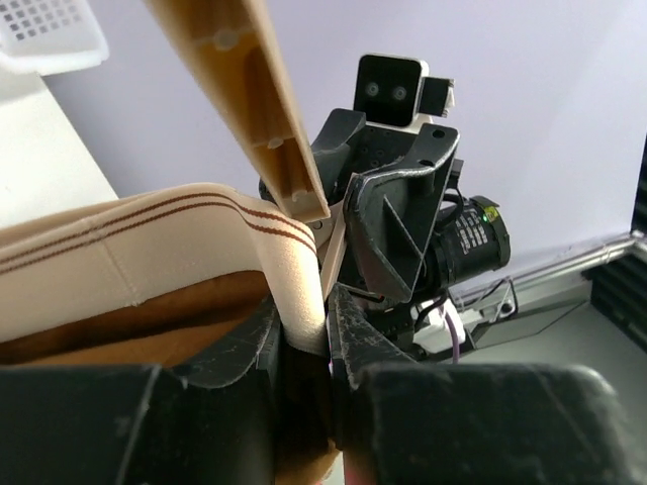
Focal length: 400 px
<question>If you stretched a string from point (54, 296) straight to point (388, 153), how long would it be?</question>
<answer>Around 16.8 cm</answer>
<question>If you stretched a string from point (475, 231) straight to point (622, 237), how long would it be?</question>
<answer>Around 79.2 cm</answer>
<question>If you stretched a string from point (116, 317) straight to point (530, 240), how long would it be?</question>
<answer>Around 85.8 cm</answer>
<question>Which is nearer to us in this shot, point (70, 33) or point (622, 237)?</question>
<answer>Point (70, 33)</answer>
